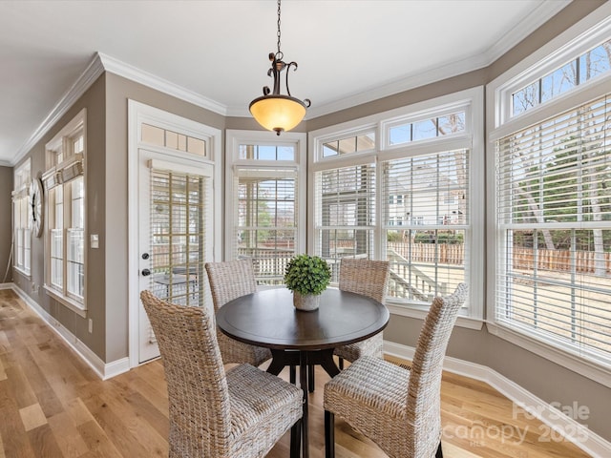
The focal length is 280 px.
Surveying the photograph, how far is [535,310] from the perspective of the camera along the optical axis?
206 centimetres

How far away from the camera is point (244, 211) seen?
3549mm

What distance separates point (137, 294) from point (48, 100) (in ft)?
8.59

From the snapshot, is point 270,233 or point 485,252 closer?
point 485,252

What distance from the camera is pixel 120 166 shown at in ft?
8.43

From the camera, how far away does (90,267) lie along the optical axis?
2.72 meters

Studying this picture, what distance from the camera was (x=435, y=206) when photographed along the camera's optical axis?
2680 mm

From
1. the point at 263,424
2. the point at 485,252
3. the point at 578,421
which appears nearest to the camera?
the point at 263,424

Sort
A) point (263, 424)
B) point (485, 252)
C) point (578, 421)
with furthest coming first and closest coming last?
point (485, 252) → point (578, 421) → point (263, 424)

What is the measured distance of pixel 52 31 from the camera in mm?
2107

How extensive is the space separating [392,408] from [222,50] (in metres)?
2.81

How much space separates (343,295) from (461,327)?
126cm

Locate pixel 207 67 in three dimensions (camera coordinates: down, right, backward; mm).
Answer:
(-1525, -922, -2627)

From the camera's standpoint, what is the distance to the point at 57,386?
2334mm

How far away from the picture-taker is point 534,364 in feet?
6.68

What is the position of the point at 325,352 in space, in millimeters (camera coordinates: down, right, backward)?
(747, 118, -1684)

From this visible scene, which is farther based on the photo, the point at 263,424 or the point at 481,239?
the point at 481,239

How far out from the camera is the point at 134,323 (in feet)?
8.68

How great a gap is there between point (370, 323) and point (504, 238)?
1558 mm

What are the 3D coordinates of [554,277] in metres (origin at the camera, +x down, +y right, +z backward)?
(0.33, 1.72, -1.92)

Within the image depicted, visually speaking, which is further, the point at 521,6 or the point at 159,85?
the point at 159,85

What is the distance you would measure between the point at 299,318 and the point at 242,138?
265 centimetres

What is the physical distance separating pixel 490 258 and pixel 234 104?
3183 mm
